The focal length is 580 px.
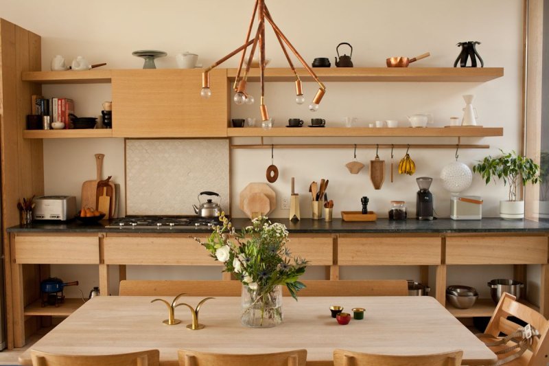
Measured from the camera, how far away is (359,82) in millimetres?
4801

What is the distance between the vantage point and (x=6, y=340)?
4359 millimetres

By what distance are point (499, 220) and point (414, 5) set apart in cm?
189

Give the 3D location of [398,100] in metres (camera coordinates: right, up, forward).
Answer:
(1.04, 0.69, 4.81)

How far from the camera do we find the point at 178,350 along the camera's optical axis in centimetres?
206

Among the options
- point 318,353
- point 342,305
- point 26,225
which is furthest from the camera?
point 26,225

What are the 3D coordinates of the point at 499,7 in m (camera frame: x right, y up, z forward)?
(1.87, 1.46, 4.78)

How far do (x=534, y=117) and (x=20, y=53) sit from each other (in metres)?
4.13

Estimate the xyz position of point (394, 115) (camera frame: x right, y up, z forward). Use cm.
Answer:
(100, 56, 481)

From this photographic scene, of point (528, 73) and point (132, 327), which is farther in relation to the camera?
point (528, 73)

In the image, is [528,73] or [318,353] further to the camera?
[528,73]

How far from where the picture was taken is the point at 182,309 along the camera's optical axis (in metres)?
2.75

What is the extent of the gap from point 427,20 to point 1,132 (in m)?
3.47

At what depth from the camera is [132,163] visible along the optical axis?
487cm

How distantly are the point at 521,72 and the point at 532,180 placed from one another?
914 mm

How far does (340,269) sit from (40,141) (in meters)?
2.76

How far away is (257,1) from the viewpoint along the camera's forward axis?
8.11 ft

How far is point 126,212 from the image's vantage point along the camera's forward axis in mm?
4879

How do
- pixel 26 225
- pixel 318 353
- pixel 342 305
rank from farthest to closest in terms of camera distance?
pixel 26 225
pixel 342 305
pixel 318 353

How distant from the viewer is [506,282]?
15.1ft

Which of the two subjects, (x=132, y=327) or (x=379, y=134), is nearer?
(x=132, y=327)

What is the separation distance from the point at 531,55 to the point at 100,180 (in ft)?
12.2

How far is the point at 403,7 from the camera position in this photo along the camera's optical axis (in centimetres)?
478
